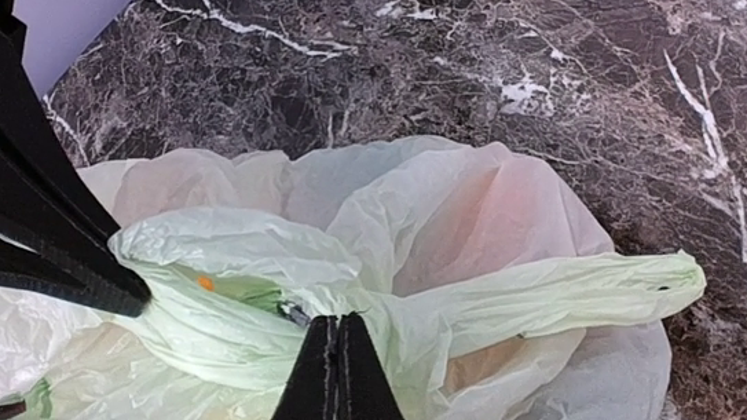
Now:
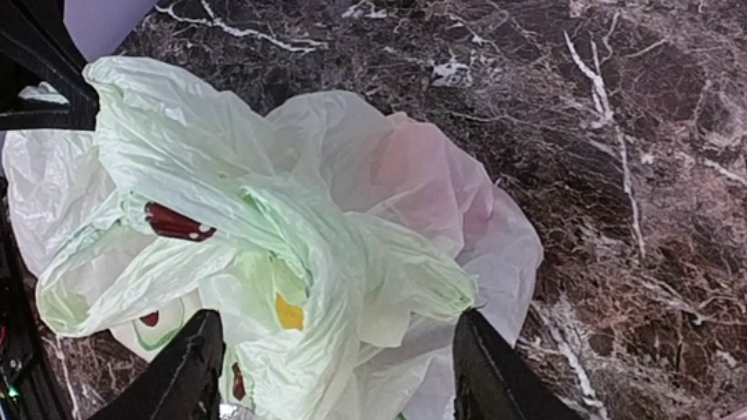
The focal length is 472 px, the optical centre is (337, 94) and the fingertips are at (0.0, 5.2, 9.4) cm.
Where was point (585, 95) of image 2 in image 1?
[694, 135]
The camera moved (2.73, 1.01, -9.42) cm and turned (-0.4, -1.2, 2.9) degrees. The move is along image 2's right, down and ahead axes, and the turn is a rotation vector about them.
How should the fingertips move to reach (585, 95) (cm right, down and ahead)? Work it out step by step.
Same point in image 1: (694, 135)
Lens distortion: too large to triangulate
Depth by eye ≈ 29.3 cm
Right of the camera ≈ 17.0 cm
Down from the camera ≈ 0.1 cm
Offset = (right, down, depth) − fingertips = (17.0, 0.1, 29.3) − (0.0, 5.2, 9.4) = (17.0, -5.1, 19.9) cm
Between the fingers? no
